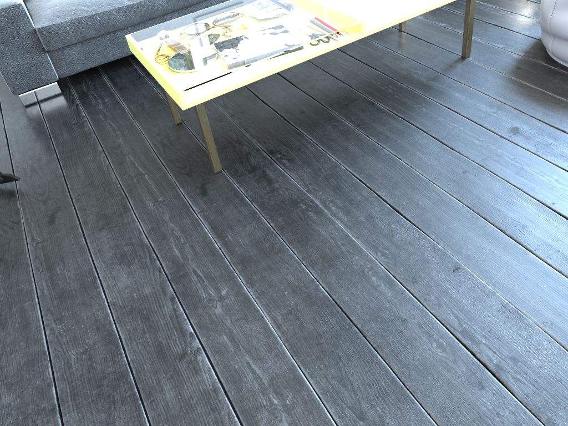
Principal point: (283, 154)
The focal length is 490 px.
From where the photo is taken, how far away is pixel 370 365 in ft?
3.70

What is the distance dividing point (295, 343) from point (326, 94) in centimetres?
118

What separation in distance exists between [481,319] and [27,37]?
221 centimetres

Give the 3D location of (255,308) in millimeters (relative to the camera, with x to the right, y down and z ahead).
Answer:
(-74, 408, 1294)

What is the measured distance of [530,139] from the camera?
1689mm

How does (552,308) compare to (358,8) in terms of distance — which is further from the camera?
(358,8)

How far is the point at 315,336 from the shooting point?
1206 millimetres

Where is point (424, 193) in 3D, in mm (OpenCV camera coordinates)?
(446, 124, 1550)

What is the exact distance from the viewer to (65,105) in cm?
239

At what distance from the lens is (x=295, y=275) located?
53.6 inches

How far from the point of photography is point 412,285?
4.21 feet

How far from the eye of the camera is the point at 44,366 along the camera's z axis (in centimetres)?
125

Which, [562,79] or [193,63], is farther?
[193,63]

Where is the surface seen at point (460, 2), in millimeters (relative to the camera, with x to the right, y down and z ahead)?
(970, -839, 2690)

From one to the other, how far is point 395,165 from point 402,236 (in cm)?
33

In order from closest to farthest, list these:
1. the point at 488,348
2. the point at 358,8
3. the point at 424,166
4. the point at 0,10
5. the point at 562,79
the point at 488,348
the point at 424,166
the point at 562,79
the point at 0,10
the point at 358,8

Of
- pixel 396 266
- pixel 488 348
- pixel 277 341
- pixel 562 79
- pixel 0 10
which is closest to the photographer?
pixel 488 348

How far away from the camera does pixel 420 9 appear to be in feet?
5.96

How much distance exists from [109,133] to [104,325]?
1001 mm

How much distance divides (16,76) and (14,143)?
1.24ft

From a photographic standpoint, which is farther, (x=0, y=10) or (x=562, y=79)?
(x=0, y=10)

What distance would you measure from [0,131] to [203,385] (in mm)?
1726

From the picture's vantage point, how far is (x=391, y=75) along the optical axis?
7.12 feet
